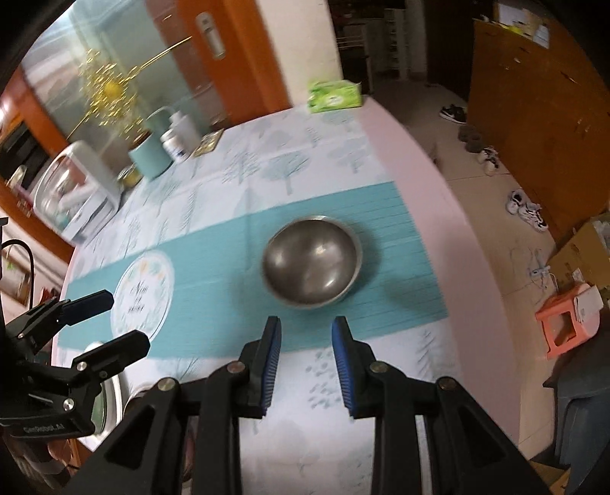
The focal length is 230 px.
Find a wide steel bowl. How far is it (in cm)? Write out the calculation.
Location: (312, 262)
Endpoints: (290, 305), (333, 219)
Apparent size = sqrt((333 - 290)^2 + (305 - 219)^2) = 96 px
Physical size ≈ 10.8 cm
Distance from the camera = focal length * physical size / apparent size = 230 * 10.8 / 96 = 25.9 cm
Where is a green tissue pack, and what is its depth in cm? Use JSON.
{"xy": [333, 95], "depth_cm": 47.7}
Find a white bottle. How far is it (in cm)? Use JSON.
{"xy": [183, 126], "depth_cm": 51.1}
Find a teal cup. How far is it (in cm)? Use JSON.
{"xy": [149, 157], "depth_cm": 50.5}
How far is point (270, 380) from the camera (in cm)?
8.0
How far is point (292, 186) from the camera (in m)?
0.393
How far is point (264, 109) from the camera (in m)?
0.567
